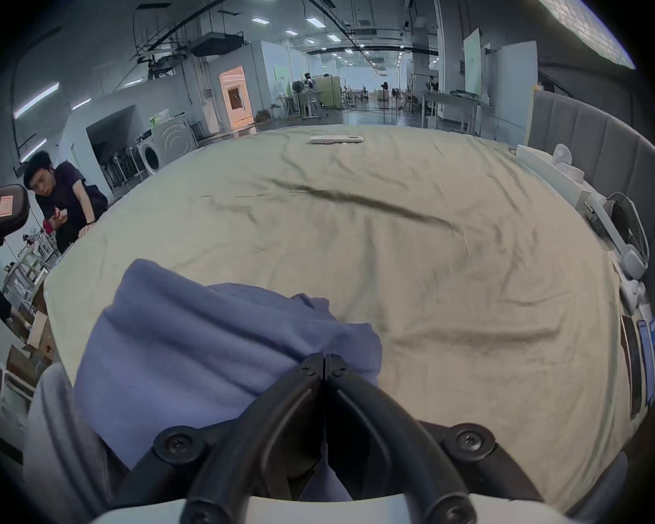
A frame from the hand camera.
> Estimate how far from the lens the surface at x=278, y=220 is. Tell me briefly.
It's 25.6 cm away.
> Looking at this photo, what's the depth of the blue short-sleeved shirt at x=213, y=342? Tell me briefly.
Around 9.5 cm.
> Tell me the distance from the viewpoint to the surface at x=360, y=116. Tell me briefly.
About 430.2 cm from the camera.
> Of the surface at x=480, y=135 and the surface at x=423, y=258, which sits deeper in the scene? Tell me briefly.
The surface at x=480, y=135 sits farther back.
